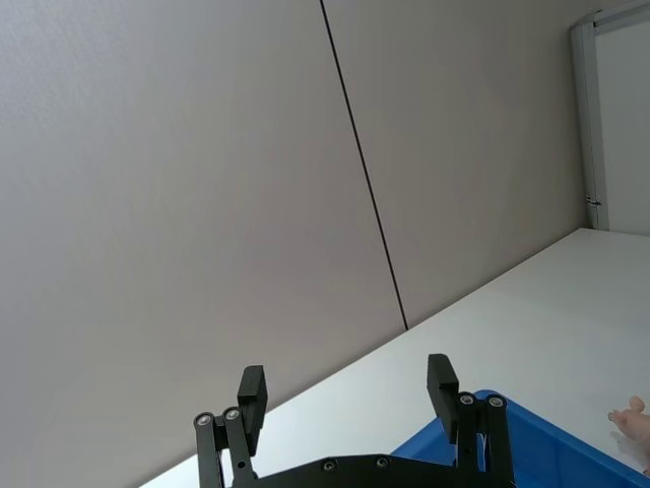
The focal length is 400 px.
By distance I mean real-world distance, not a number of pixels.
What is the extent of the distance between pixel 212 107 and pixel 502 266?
53.1 cm

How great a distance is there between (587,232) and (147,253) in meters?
0.737

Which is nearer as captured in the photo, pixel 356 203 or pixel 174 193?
pixel 174 193

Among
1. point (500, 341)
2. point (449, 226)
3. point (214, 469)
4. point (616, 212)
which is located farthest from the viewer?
point (616, 212)

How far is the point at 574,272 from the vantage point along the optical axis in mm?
621

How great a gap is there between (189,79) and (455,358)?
0.462 meters

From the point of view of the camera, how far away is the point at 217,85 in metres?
0.444

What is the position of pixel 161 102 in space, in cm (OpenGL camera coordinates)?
(-17.5, 14.4, -42.2)

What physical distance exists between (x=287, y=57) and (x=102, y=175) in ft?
0.809

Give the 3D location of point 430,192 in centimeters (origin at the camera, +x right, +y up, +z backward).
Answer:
(15.3, 6.8, -59.5)

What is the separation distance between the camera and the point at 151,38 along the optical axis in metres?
0.409

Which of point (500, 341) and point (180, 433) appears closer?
point (180, 433)

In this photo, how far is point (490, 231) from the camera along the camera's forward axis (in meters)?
0.661

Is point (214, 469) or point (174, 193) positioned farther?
point (174, 193)

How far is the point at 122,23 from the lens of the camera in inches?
15.58

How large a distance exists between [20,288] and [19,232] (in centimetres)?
5.6

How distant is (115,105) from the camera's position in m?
0.403

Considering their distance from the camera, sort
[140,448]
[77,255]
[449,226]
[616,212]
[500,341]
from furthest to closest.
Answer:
[616,212] > [449,226] > [500,341] > [140,448] > [77,255]

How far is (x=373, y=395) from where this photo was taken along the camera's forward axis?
49.5cm

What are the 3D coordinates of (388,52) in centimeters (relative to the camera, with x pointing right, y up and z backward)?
(8.2, 24.7, -53.0)

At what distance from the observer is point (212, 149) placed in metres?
0.452

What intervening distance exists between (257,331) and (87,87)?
1.073ft

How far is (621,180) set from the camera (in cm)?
66.5
